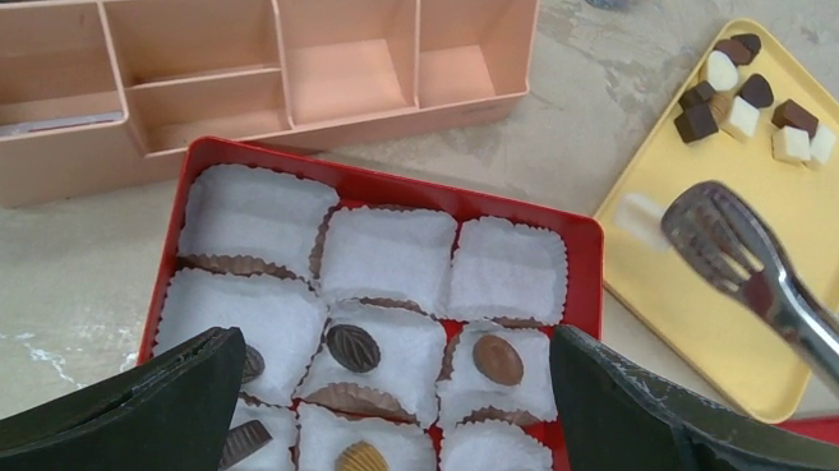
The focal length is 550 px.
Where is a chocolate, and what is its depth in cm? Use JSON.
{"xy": [353, 346], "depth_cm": 33.0}
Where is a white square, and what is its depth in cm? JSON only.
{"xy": [386, 244], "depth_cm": 34.6}
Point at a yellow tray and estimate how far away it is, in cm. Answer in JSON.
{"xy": [819, 206], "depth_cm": 48.4}
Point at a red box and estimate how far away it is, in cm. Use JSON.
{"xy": [364, 186], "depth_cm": 33.1}
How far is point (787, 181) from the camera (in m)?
0.478
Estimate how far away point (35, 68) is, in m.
0.283
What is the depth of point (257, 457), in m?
0.302
